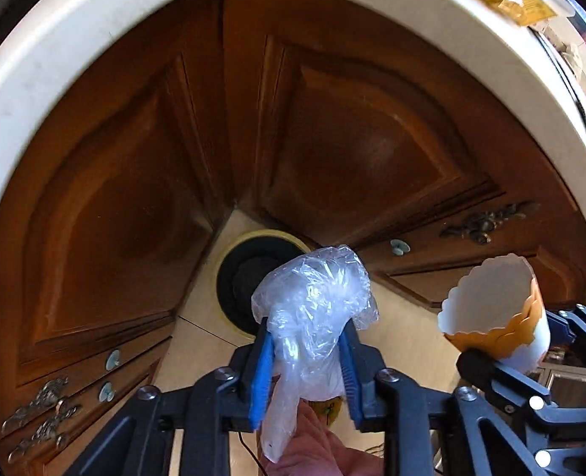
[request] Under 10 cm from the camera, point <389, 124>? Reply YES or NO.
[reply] NO
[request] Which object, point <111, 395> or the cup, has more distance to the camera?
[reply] point <111, 395>
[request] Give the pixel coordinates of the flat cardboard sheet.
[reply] Not in this picture
